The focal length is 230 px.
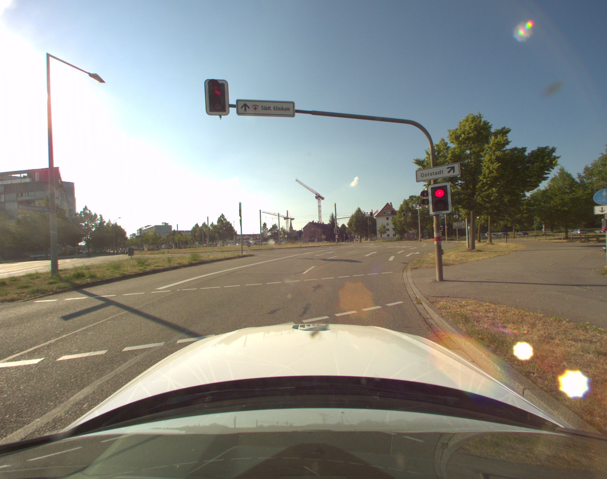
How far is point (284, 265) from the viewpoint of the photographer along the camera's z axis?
44.3 ft

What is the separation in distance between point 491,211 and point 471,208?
9.06 metres

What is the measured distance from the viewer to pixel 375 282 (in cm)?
773

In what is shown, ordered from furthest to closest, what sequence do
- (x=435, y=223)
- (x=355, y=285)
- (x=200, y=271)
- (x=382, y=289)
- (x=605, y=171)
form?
1. (x=435, y=223)
2. (x=605, y=171)
3. (x=200, y=271)
4. (x=355, y=285)
5. (x=382, y=289)

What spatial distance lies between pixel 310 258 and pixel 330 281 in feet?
30.4

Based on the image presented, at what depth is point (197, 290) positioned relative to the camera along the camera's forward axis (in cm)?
703

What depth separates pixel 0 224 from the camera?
39727 millimetres

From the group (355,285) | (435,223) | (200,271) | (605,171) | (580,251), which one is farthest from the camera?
(435,223)

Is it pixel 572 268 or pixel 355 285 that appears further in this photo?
pixel 572 268

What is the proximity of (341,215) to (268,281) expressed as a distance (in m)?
41.4

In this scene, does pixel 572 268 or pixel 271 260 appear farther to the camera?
pixel 271 260

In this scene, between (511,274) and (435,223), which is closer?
(511,274)

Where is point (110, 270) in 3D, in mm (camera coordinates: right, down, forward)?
(-9879, 1619, 11353)

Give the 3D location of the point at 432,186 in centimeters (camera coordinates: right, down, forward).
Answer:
(910, -369, 1656)

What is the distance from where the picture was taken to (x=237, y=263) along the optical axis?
50.9 ft

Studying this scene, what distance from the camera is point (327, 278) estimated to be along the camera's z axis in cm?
874

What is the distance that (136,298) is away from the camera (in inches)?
243

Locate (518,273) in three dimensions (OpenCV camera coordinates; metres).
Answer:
(7.27, 1.19, 7.83)

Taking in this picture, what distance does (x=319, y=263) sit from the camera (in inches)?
550

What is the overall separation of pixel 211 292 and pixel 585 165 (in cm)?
3208

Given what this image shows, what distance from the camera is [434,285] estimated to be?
6.90 m

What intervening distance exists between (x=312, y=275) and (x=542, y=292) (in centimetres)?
683

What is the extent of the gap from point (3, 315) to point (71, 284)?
3.08 metres
